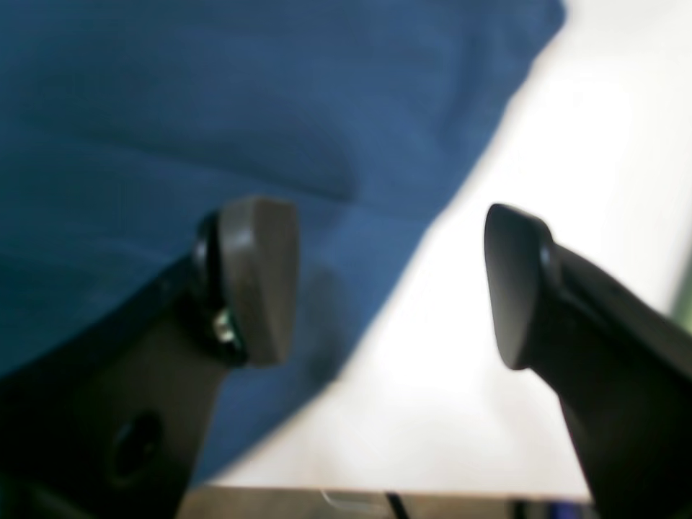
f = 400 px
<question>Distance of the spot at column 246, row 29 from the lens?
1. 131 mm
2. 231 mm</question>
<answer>1. 131 mm</answer>
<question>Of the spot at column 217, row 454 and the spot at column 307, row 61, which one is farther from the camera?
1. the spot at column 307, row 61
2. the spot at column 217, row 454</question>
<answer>2. the spot at column 217, row 454</answer>
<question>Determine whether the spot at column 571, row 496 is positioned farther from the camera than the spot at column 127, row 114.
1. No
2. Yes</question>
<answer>2. Yes</answer>
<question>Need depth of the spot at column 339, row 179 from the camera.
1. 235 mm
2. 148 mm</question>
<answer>2. 148 mm</answer>
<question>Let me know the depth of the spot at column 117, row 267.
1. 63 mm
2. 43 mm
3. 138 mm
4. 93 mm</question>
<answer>3. 138 mm</answer>
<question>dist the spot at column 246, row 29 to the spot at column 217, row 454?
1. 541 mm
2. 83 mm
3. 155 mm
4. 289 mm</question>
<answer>3. 155 mm</answer>
